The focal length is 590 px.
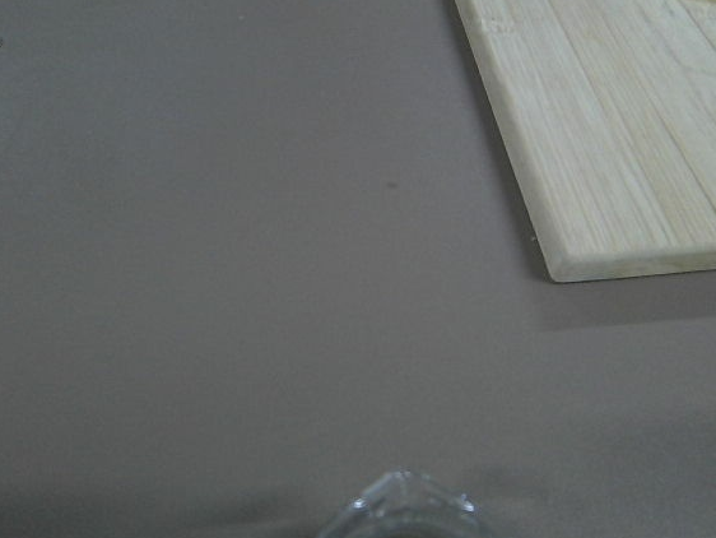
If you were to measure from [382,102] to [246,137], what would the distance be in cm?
6.8

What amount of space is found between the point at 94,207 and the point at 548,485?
0.207 metres

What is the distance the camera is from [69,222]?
24.7 centimetres

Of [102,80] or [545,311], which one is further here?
[102,80]

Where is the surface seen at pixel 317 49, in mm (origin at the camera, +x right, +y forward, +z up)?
(-21, 313, 117)

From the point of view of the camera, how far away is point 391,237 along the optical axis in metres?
0.241

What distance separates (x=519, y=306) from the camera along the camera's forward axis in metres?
0.221

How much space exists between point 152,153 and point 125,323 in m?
0.089

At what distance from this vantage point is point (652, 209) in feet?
0.743

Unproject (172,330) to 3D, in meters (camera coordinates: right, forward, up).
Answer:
(-0.068, 0.217, -0.023)

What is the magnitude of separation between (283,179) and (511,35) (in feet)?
0.447

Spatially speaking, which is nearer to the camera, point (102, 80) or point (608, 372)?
point (608, 372)

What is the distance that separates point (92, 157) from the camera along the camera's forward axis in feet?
0.881

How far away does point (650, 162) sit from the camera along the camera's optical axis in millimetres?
241

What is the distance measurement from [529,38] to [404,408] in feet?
0.642

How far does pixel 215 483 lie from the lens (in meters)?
0.186

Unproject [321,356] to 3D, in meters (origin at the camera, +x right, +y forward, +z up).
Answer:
(-0.013, 0.211, -0.031)

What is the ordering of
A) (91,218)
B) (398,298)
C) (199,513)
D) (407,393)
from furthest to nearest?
(91,218), (398,298), (407,393), (199,513)

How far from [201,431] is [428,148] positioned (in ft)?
0.513

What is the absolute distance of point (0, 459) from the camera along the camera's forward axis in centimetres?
19.0

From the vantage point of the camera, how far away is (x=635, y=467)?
18.7 centimetres

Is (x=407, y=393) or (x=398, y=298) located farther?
(x=398, y=298)

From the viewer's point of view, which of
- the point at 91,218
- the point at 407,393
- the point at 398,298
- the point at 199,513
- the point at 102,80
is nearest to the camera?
the point at 199,513
